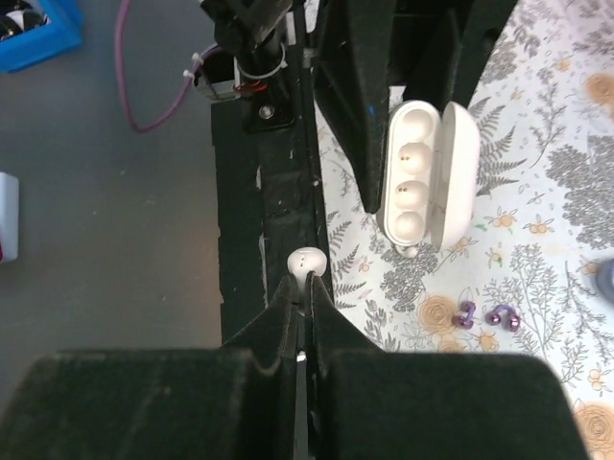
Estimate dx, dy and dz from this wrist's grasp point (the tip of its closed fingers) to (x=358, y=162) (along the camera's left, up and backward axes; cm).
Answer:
(-2.7, 5.5, -3.8)

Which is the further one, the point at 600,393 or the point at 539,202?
the point at 539,202

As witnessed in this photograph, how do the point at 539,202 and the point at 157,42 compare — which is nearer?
the point at 539,202

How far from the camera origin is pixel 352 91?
0.170 metres

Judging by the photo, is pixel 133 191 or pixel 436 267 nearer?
pixel 436 267

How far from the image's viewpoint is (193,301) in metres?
0.445

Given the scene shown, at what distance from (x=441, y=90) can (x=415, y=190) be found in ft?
0.151

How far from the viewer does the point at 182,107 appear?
0.517 metres

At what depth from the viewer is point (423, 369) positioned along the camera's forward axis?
34mm

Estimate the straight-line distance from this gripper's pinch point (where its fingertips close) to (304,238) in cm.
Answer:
29.6

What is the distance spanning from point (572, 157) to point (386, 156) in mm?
360

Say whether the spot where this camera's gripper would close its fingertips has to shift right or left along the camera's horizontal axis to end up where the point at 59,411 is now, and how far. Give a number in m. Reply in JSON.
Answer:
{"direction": "left", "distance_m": 0.020}

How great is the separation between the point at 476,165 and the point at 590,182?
13.60 inches

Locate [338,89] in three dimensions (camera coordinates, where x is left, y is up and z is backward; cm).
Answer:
(-1.5, 7.1, -18.6)

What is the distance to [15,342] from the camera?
18.47 inches

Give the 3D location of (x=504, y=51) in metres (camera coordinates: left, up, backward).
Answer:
(-0.244, 0.227, -0.462)

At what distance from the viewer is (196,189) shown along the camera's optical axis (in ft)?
1.582

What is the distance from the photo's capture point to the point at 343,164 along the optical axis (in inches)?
17.99

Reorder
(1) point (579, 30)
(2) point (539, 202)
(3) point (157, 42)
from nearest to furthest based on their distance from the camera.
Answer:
1. (2) point (539, 202)
2. (1) point (579, 30)
3. (3) point (157, 42)

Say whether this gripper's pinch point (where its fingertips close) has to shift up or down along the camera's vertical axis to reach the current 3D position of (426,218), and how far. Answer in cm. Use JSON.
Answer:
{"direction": "up", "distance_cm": 2.7}

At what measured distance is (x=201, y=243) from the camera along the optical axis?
46.2 centimetres

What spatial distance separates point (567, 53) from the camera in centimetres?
44.9

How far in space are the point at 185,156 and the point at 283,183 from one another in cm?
14.1

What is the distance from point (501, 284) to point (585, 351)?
9.8 cm

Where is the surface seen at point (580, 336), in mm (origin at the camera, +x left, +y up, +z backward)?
(-273, -102, -371)

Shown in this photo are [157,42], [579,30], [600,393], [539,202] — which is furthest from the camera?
[157,42]
